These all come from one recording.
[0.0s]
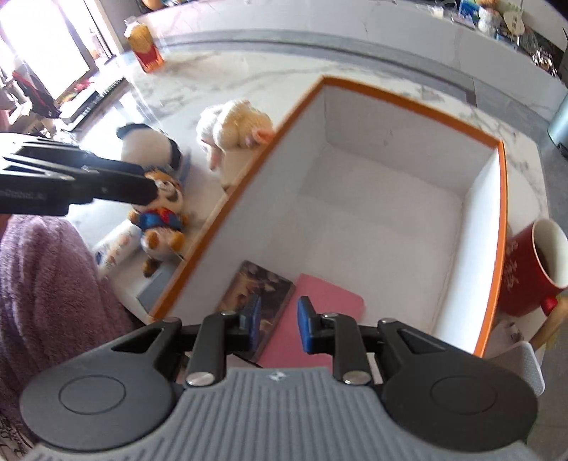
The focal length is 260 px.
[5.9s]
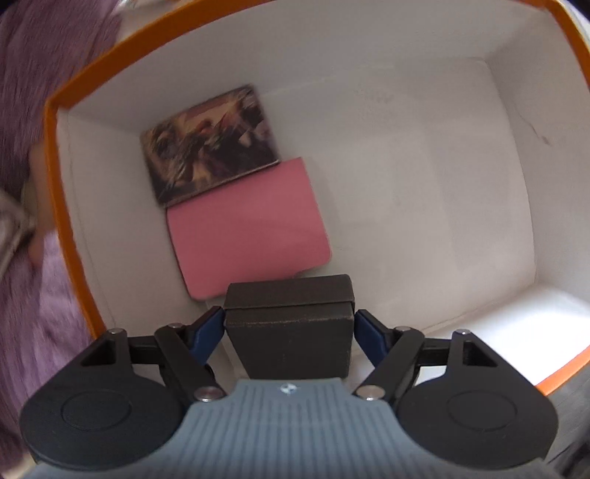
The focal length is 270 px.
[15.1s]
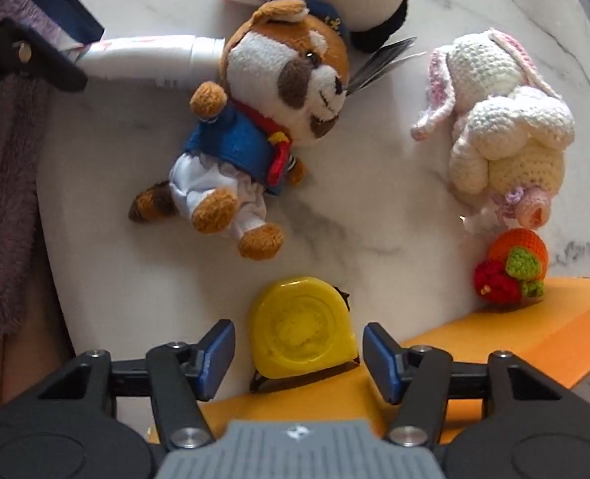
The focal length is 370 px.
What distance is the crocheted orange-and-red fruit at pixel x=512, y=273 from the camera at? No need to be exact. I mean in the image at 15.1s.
0.17 metres
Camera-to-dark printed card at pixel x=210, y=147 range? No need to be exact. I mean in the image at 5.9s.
0.15 metres
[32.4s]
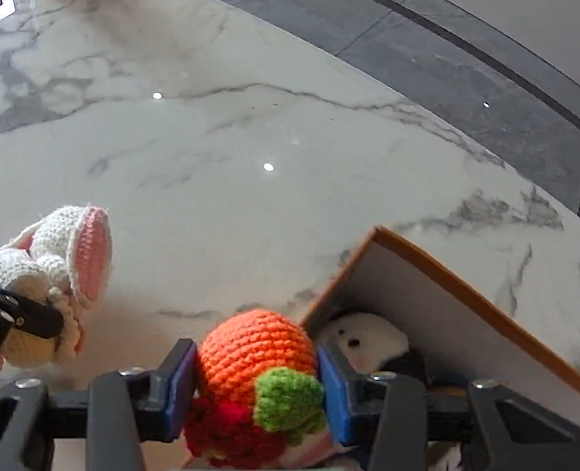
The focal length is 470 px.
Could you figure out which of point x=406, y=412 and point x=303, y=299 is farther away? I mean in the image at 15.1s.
point x=303, y=299
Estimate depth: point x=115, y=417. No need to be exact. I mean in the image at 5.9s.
0.04 metres
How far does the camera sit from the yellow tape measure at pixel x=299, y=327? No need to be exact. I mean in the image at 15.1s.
0.16 metres
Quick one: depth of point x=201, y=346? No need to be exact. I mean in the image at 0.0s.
0.07 metres
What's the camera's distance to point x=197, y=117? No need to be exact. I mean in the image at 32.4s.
0.42 metres
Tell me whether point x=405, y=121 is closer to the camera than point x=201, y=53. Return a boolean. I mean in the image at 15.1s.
false
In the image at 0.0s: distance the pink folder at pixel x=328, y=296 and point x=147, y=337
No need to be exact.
0.18 metres
